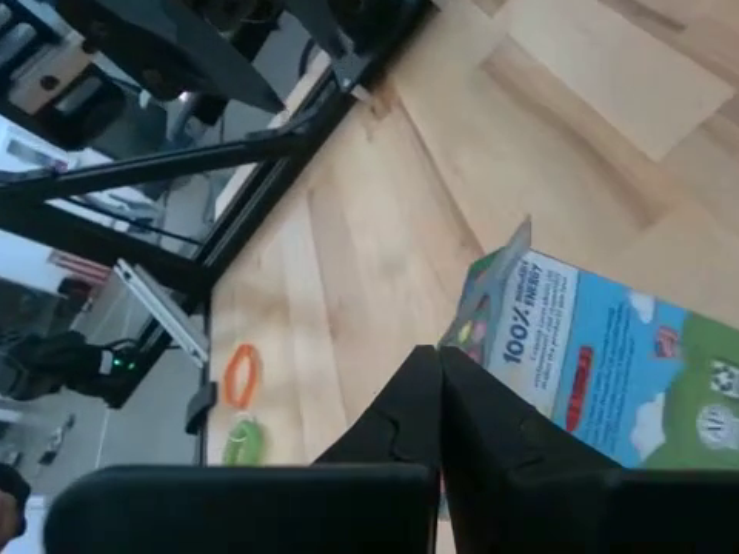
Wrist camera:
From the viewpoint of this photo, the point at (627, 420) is 13 cm away.
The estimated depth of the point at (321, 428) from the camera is 34 cm.
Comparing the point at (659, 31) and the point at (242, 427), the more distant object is the point at (242, 427).
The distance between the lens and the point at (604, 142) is 24 cm.
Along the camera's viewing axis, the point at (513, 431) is 7 cm out.
